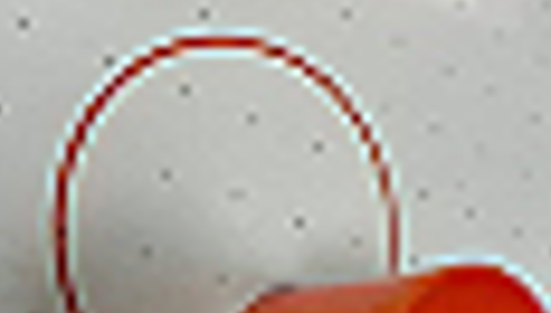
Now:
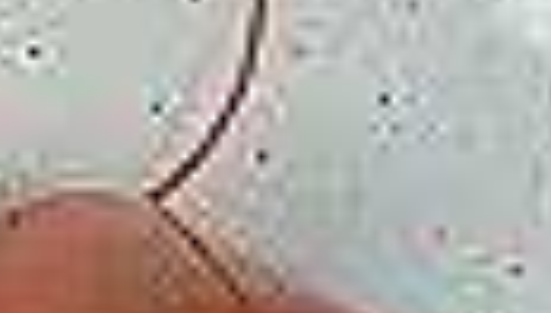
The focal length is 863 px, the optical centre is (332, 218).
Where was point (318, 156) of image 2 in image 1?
out of view
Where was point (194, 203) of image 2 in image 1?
out of view
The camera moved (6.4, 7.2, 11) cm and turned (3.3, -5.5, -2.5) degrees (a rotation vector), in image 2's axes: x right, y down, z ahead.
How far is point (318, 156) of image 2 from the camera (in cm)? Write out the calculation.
Same point in image 1: out of view, so can't triangulate
Depth ≈ 19.6 cm
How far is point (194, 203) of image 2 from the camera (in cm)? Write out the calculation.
Same point in image 1: out of view, so can't triangulate
Depth ≈ 17.8 cm
